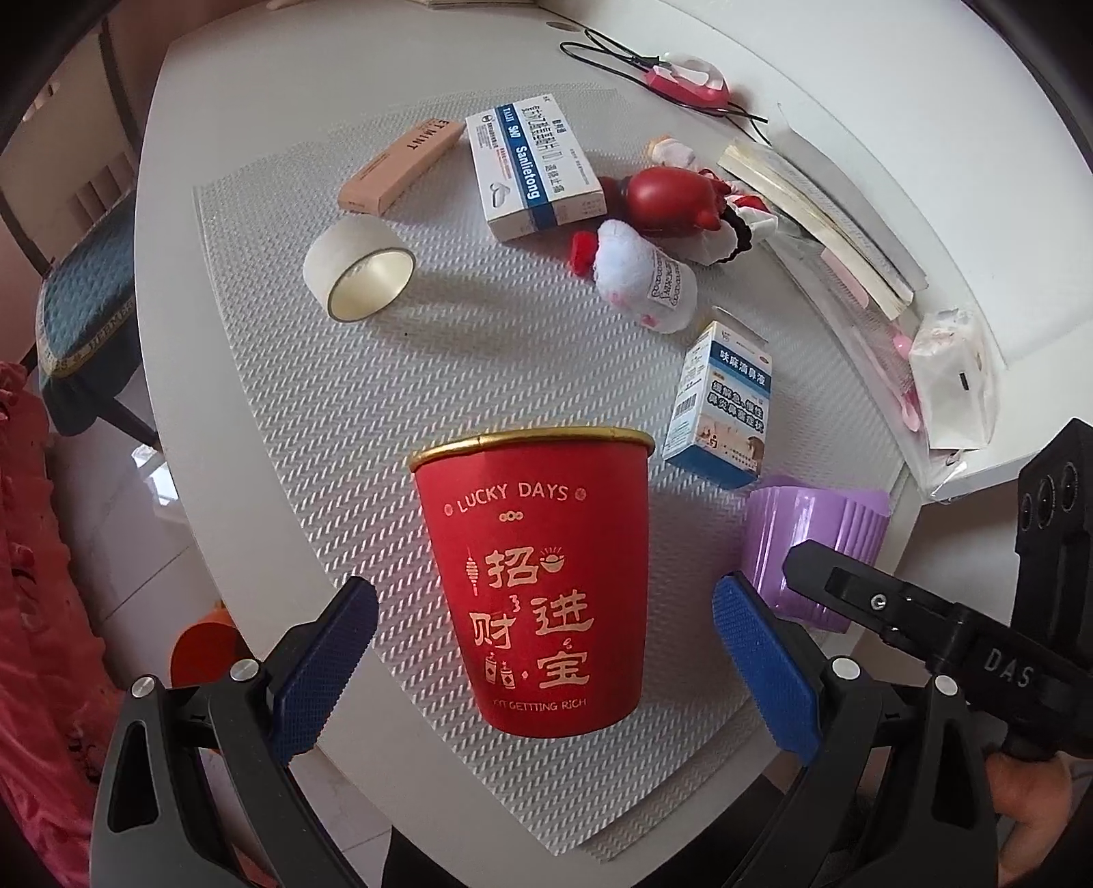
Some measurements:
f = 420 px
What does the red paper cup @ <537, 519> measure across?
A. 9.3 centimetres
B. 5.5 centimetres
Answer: B.
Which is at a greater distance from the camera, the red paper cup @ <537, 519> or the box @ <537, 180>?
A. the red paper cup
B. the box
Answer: B.
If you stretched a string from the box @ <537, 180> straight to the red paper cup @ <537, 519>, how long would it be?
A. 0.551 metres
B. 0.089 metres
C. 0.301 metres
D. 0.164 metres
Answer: D.
